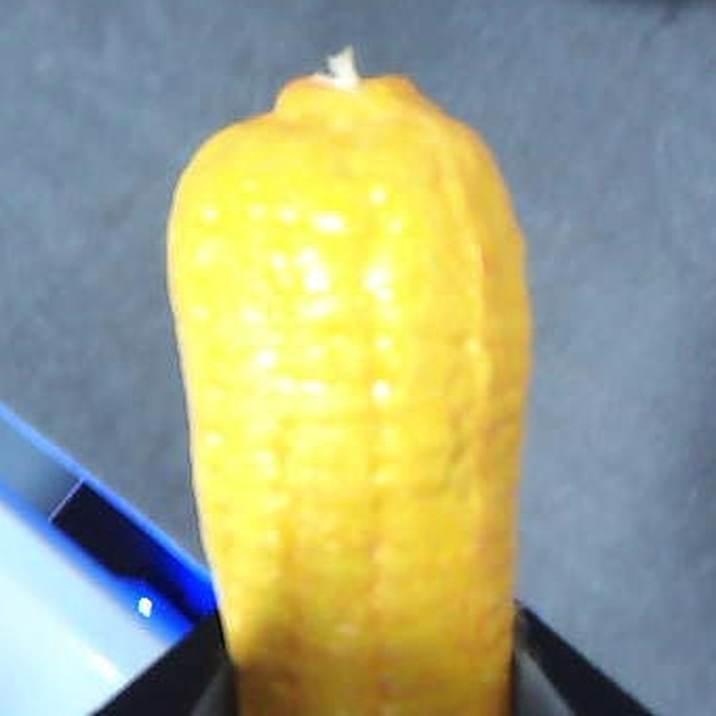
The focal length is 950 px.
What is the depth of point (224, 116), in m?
0.360
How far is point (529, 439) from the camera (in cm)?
34.0
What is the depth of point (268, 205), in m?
0.093
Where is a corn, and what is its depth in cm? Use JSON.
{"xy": [348, 287], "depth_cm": 9.2}
